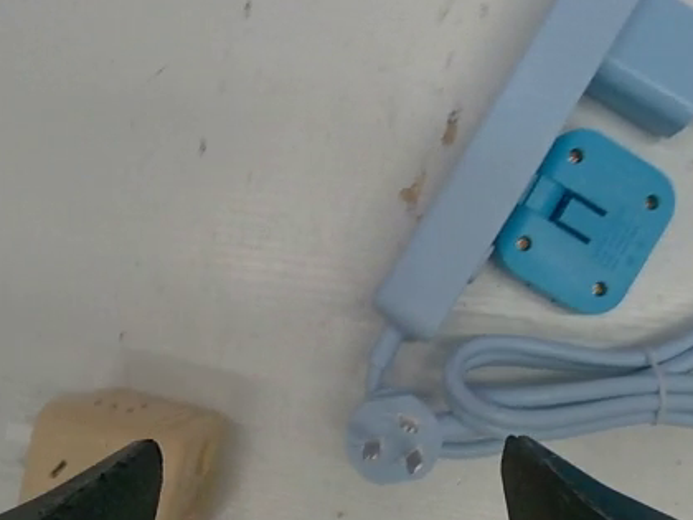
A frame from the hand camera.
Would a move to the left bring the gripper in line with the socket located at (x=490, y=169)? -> No
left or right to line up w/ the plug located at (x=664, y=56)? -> Right
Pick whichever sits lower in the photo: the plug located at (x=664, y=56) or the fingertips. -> The fingertips
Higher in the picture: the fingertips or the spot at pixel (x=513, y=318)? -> The spot at pixel (x=513, y=318)
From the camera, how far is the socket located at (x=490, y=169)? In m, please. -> 0.232 m
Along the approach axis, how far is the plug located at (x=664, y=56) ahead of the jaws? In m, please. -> 0.159 m
